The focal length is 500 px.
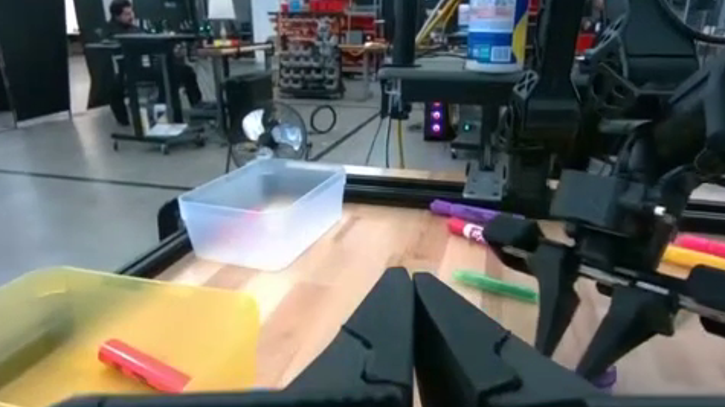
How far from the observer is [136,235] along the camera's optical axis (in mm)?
2551

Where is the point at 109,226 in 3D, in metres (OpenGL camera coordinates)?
(-1.357, -0.123, -2.657)

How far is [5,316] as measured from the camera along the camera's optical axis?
13.46 inches

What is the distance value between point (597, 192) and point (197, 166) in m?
3.588

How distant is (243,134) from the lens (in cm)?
363.5

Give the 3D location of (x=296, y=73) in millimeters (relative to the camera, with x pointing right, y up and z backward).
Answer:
(-653, 1292, -4943)

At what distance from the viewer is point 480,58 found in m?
0.914

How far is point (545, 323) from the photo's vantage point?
0.346 metres

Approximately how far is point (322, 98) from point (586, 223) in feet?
16.070

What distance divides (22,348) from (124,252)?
7.254 feet

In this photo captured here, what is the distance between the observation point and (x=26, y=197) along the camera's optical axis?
307.0 cm

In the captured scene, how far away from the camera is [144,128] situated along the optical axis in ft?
13.164

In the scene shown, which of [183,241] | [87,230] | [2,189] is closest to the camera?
[183,241]

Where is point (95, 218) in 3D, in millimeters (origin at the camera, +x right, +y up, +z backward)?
(-1480, -85, -2748)

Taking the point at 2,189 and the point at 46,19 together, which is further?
the point at 46,19

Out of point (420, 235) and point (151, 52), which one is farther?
point (151, 52)

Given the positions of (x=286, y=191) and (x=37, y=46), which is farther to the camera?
(x=37, y=46)

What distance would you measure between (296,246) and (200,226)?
0.325 ft

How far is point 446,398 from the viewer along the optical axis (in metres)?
0.076

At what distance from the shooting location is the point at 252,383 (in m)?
0.331

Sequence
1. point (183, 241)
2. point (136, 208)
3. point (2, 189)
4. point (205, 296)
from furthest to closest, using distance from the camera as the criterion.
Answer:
1. point (2, 189)
2. point (136, 208)
3. point (183, 241)
4. point (205, 296)

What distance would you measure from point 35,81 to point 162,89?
3.097 feet

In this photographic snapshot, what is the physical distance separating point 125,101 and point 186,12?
34.88 inches
